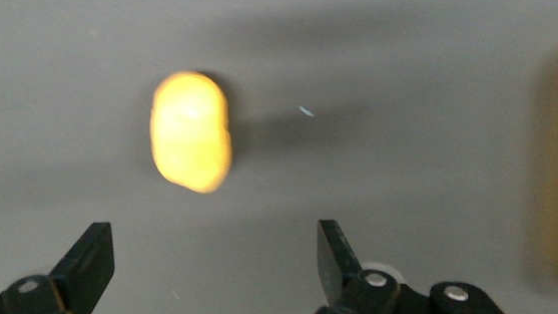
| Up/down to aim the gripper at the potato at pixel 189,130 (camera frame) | Up |
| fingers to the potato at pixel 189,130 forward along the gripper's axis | 0.11 metres |
